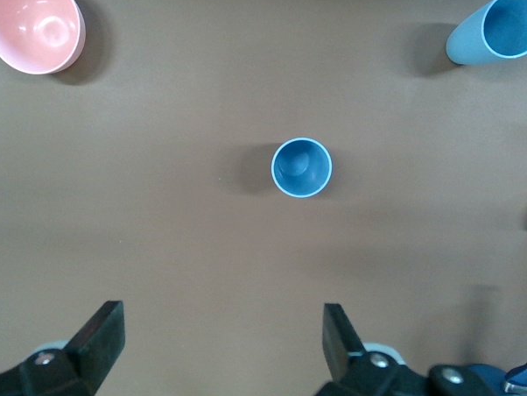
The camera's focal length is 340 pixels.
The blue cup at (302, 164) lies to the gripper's right.
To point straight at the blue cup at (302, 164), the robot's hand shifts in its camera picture up.
